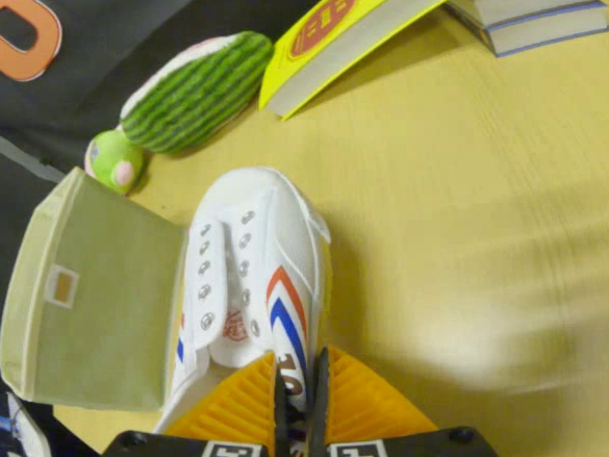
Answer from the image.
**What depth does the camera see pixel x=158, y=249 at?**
Approximately 38.2 centimetres.

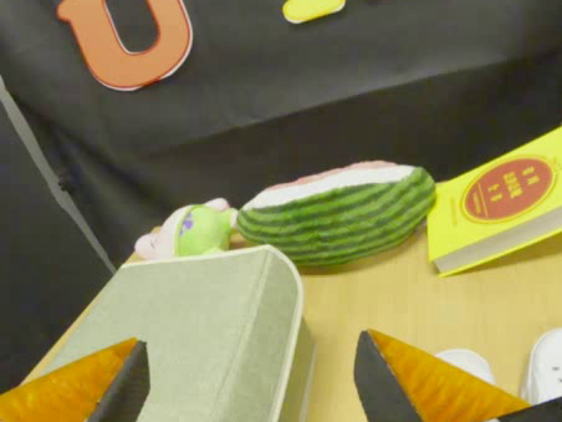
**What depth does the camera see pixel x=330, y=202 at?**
Approximately 54.7 centimetres.

